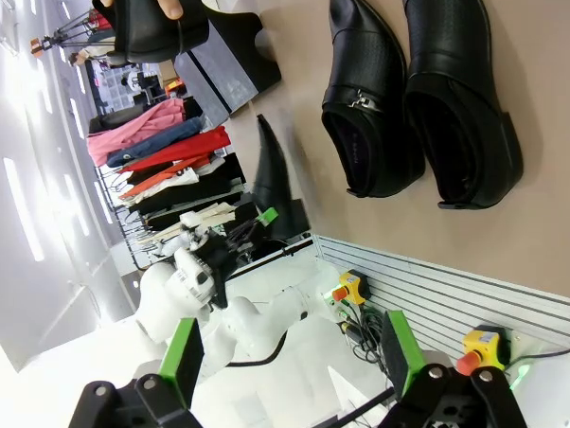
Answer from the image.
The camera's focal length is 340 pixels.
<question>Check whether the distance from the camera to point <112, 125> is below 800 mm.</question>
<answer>no</answer>
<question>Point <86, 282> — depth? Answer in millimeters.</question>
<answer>Around 3835 mm.</answer>
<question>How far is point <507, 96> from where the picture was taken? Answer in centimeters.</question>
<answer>Roughly 26.9 cm.</answer>
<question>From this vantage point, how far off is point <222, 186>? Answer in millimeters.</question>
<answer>Estimated at 2227 mm.</answer>
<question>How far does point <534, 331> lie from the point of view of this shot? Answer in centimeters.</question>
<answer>46.0 cm.</answer>
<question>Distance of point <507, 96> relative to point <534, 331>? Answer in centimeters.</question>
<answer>They're about 43.0 cm apart.</answer>
